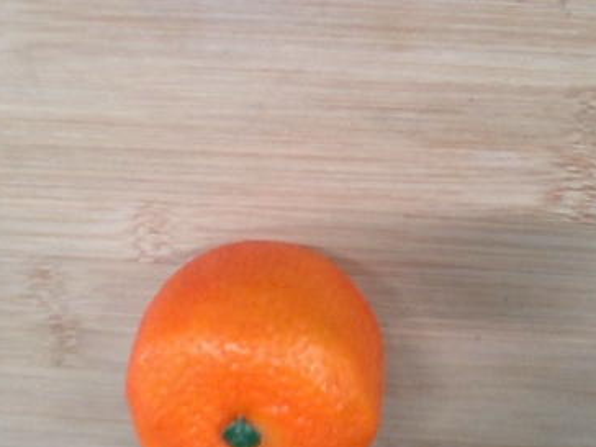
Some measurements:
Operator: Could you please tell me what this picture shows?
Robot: The picture shows a shiny orange citrus fruit, or a model of one, with a green spot where the stem would be, on a light wood-grain surface.
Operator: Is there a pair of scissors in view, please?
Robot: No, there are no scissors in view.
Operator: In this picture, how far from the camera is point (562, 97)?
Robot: approx. 6.7 in
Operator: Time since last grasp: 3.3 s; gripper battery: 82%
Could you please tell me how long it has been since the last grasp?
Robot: It has been 3.3 s since the last grasp.
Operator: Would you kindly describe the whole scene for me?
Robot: A bright orange, rounded citrus-like object sits at the bottom of the view, partly cut off by the lower edge. It has a dimpled, glossy skin and a small dark green spot. The rest of the view is a pale wood-grain surface with horizontal streaks and a few darker marks.
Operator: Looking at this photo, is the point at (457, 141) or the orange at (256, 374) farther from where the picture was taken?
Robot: the point at (457, 141)
